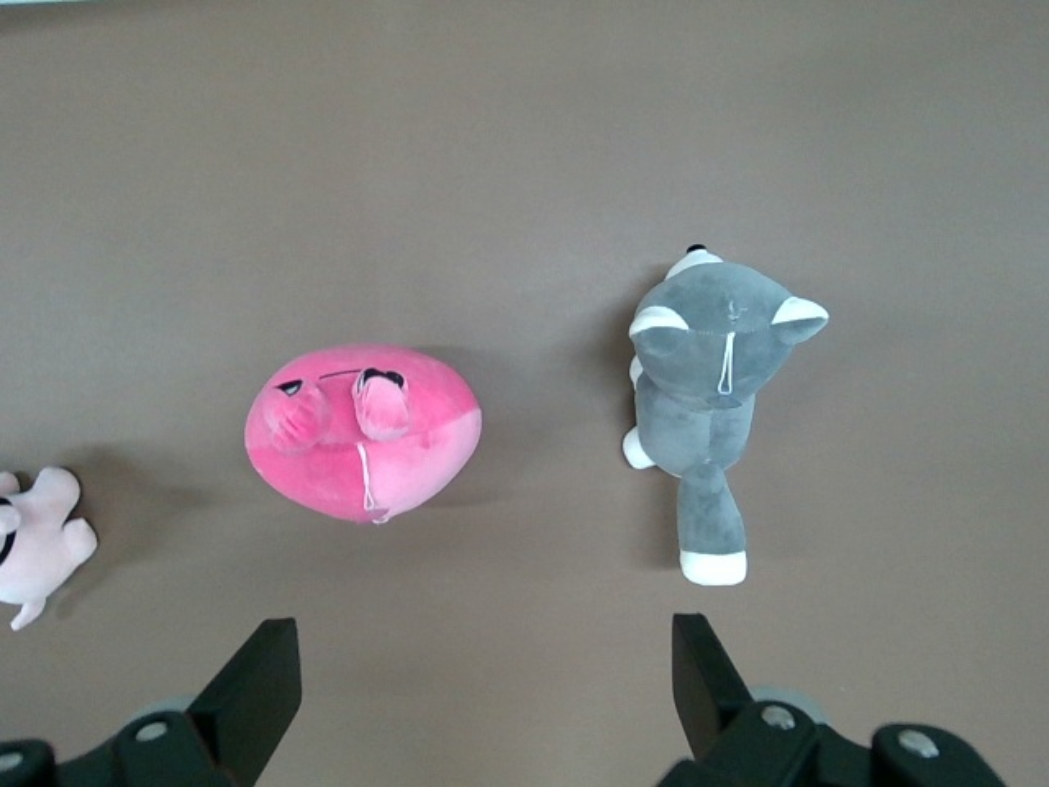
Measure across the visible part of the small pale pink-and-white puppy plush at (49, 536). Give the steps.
Physical size ≈ 12.1 cm
Opposite edges: (49, 466), (49, 597)
Apparent size = 597 - 466 = 131 px
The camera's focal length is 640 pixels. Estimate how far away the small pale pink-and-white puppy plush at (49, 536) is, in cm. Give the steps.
Distance from the camera = focal length * physical size / apparent size = 640 * 12.1 / 131 = 59.1 cm
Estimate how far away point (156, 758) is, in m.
0.097
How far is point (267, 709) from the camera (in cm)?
13.1
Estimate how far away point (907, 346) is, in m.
0.600
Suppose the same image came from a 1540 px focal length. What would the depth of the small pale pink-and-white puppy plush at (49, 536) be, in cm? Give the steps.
Distance from the camera = focal length * physical size / apparent size = 1540 * 12.1 / 131 = 142.2 cm
